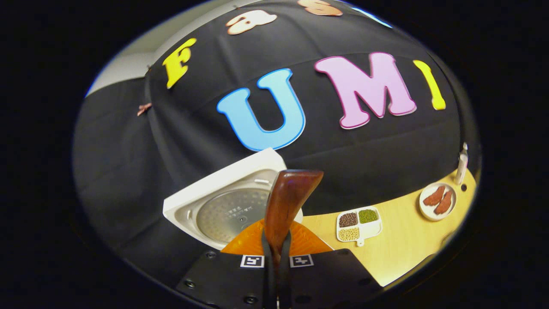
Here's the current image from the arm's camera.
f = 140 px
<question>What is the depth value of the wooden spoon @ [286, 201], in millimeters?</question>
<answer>87 millimeters.</answer>
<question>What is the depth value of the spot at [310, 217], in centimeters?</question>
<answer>50.9 centimeters.</answer>
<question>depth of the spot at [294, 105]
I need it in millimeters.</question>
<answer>436 millimeters.</answer>
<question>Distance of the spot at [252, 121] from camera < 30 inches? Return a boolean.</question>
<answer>True</answer>
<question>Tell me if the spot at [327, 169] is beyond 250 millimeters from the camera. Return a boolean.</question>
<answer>True</answer>
